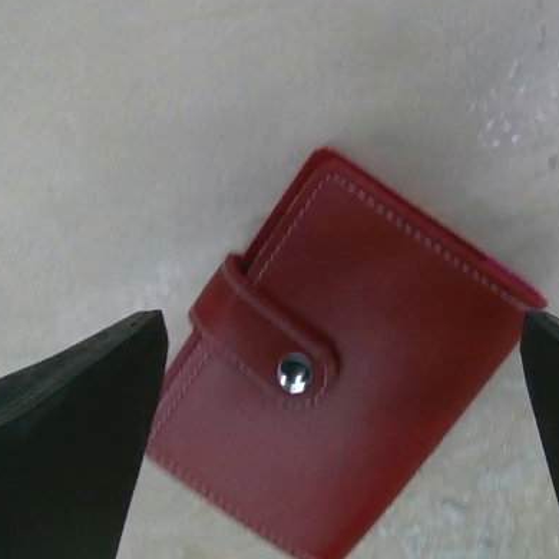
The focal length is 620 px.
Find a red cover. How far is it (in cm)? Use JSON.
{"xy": [359, 290], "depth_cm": 16.4}
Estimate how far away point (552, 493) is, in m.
0.191
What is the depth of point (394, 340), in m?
0.166
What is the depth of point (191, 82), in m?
0.181
